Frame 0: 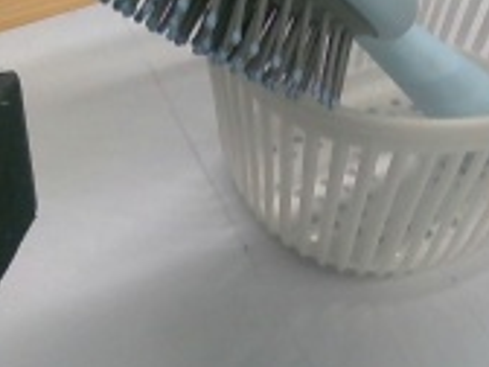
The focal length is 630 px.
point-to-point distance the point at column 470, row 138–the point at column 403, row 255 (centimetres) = 7.0
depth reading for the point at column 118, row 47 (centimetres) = 28.8
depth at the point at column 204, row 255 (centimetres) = 23.2
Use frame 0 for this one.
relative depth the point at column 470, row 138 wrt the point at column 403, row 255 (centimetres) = -6.1
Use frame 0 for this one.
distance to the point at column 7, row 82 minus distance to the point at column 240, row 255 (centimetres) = -13.6
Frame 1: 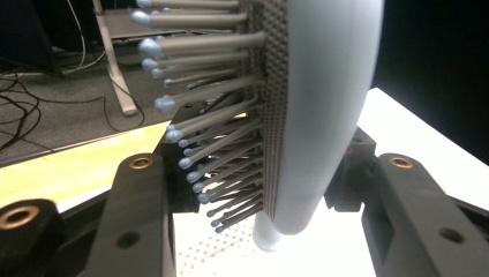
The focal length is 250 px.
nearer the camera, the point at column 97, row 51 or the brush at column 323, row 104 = brush at column 323, row 104
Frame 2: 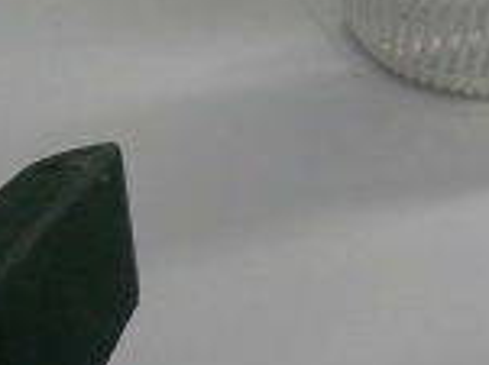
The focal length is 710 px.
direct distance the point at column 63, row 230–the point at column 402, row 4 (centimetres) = 21.2
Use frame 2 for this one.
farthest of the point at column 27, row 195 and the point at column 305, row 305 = point at column 305, row 305
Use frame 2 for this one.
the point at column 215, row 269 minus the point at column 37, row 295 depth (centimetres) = 13.6
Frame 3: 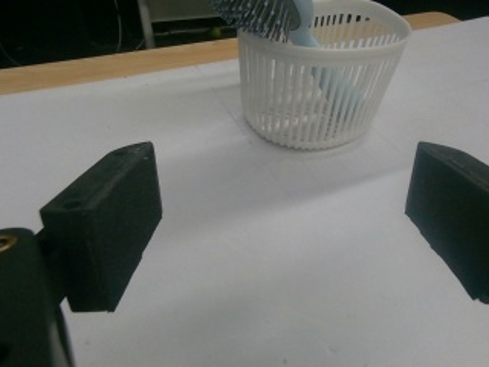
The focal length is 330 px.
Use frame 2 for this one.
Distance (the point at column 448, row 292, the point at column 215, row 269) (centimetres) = 7.2
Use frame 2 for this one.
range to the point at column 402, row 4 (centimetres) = 26.8
